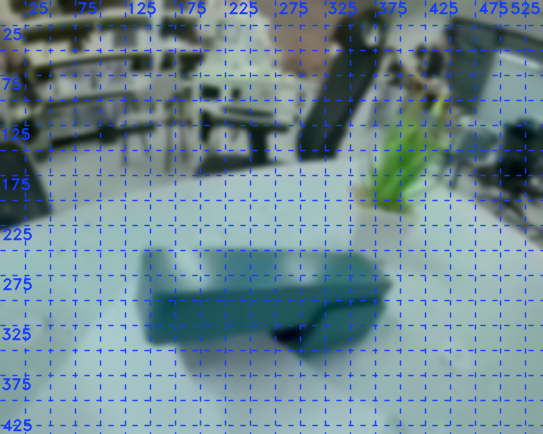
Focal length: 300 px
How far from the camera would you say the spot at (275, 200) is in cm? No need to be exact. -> ~32 cm.
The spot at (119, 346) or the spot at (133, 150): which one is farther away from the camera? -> The spot at (133, 150).
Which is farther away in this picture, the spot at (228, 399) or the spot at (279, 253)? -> The spot at (279, 253).
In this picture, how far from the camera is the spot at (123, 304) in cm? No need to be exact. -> ~16 cm.
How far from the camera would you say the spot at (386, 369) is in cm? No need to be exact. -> ~15 cm.
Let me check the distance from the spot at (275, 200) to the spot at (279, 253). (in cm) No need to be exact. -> ~18 cm.
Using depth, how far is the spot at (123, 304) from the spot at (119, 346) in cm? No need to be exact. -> ~3 cm.
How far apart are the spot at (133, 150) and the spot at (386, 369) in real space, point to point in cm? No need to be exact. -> ~325 cm.
